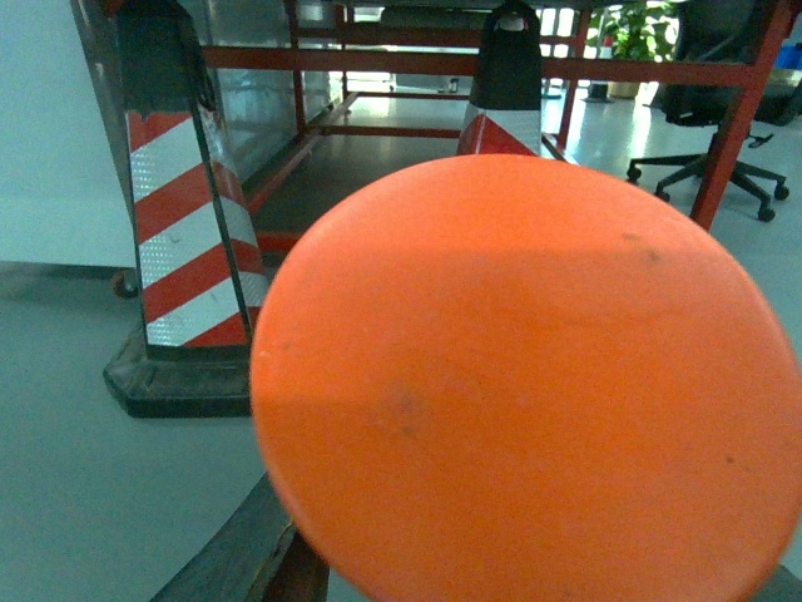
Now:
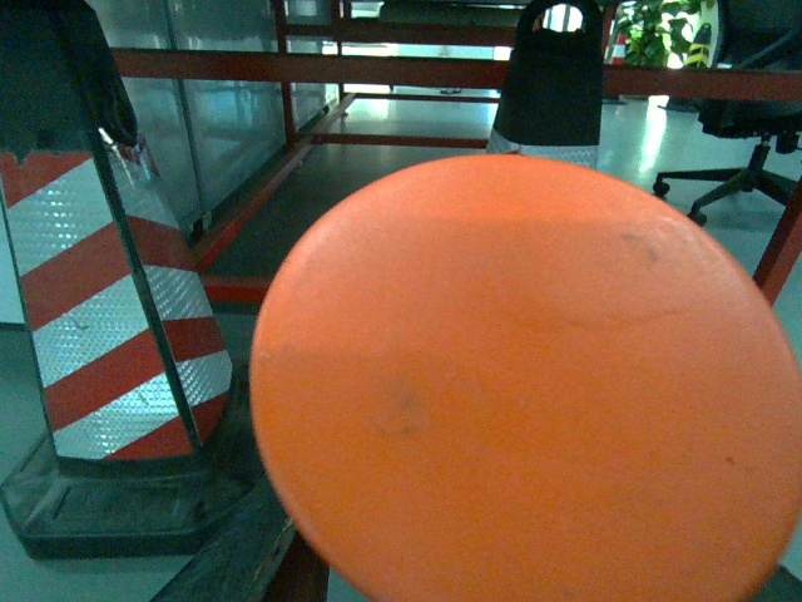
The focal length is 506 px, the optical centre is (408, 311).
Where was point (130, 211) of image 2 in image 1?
[212, 156]
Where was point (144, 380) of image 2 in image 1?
[216, 283]
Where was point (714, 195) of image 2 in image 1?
[677, 176]
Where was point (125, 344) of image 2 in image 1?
[205, 253]
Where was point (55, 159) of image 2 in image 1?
[167, 117]
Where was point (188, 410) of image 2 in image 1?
[245, 309]
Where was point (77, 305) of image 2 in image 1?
[172, 224]
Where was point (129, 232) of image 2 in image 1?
[212, 170]
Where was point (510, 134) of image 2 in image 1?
[478, 102]
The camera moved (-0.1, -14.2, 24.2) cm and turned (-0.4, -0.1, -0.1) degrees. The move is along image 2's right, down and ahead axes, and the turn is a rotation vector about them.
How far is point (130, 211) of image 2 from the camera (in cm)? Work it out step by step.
In image 1: (212, 156)
Lens distortion: small
Corrected for the turn = (212, 156) rotated by (0.4, 0.1, 0.1) degrees = (213, 152)
Disparity in x = 213 - 130 = 83 px
Pixels from centre = 213 - 408 = -195 px
Depth = (focal length * move right - pixels from centre * move ahead) / disparity = (506 * (-0.1) - (-195) * 24.2) / 83 = (-50.6 - (-4719)) / 83 = 4668.4 / 83 = 56.2 cm
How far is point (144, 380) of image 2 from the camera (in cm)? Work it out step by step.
In image 1: (216, 283)
Lens distortion: small
Corrected for the turn = (216, 283) rotated by (0.4, 0.1, 0.1) degrees = (217, 279)
Disparity in y = 279 - 380 = -101 px
Pixels from centre = 279 - 311 = -32 px
Depth = (focal length * move down - pixels from centre * move ahead) / disparity = (506 * (-14.2) - (-32) * 24.2) / (-101) = (-7185.2 - (-774.4)) / (-101) = -6410.8 / (-101) = 63.5 cm
